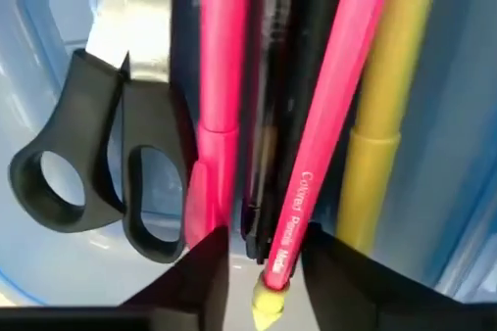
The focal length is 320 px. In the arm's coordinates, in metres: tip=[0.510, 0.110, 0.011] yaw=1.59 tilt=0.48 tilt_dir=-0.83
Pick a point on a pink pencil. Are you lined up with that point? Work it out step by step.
Pink pencil: at (318, 166)
Spot straight below the gripper: (261, 235)
Offset right in the picture ≈ 0.015 m
Offset up in the picture ≈ 0.036 m
Picture right, in the arm's axes = (cos(yaw), sin(yaw)) = (cos(1.59), sin(1.59)) = (-0.019, 1.000)
Picture up, in the arm's axes = (-sin(yaw), cos(yaw)) = (-1.000, -0.019)
Move = offset right × picture right + offset up × picture up = 0.015 × (-0.019, 1.000) + 0.036 × (-1.000, -0.019) = (-0.036, 0.014) m
Target = tip + move = (0.510, 0.110) + (-0.036, 0.014) = (0.474, 0.124) m
Length of the move = √((-0.036)² + 0.014²) = 0.039 m
Lined up (within 0.02 m)? 0.039 ≥ 0.02, so no
